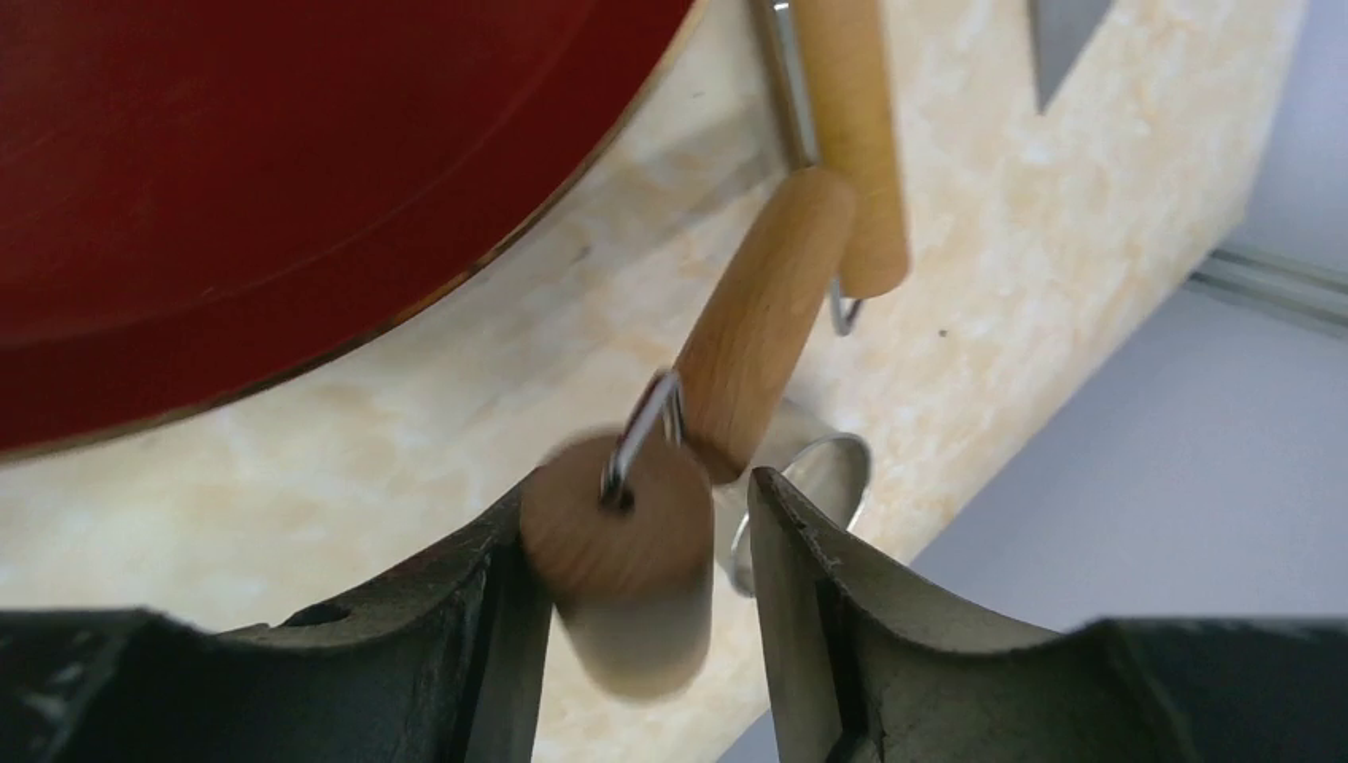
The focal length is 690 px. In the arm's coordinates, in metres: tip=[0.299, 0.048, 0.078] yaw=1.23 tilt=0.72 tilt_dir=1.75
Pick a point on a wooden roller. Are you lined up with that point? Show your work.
Wooden roller: pixel (830, 40)
Going straight down, the gripper lands at: (522, 368)
Gap right in the image ≈ 0.084 m
Gap up in the image ≈ 0.081 m
Image right, in the arm's axes = (cos(yaw), sin(yaw)) = (cos(1.23), sin(1.23)) = (0.334, 0.942)
Image up, in the arm's axes = (-sin(yaw), cos(yaw)) = (-0.942, 0.334)
Move = gap right × image right + gap up × image up = 0.084 × (0.334, 0.942) + 0.081 × (-0.942, 0.334) = (-0.048, 0.106) m
Goal = tip + move = (0.299, 0.048) + (-0.048, 0.106) = (0.251, 0.154) m
Length of the move = √((-0.048)² + 0.106²) = 0.116 m
Lined up (within 0.02 m)? 0.116 ≥ 0.02, so no
